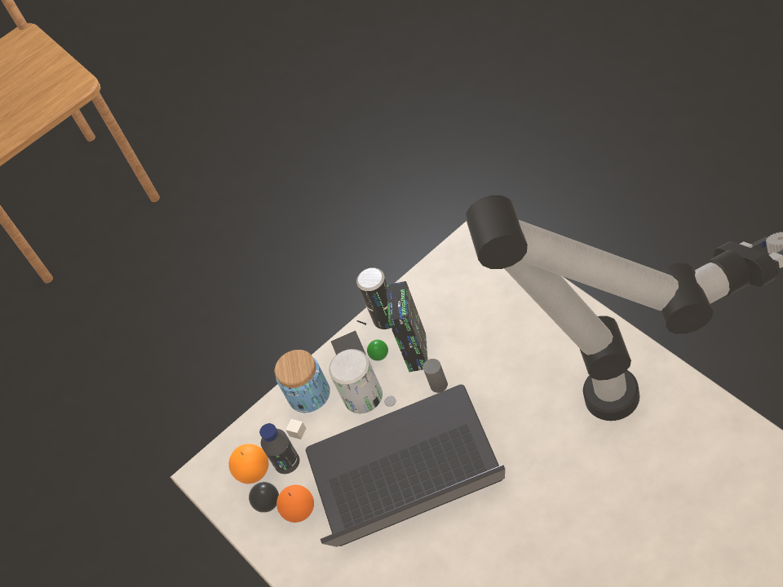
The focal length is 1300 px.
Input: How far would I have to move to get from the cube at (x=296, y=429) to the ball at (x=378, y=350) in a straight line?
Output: 0.21 m
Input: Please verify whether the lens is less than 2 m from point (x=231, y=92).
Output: no
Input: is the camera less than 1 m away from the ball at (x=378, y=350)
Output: no
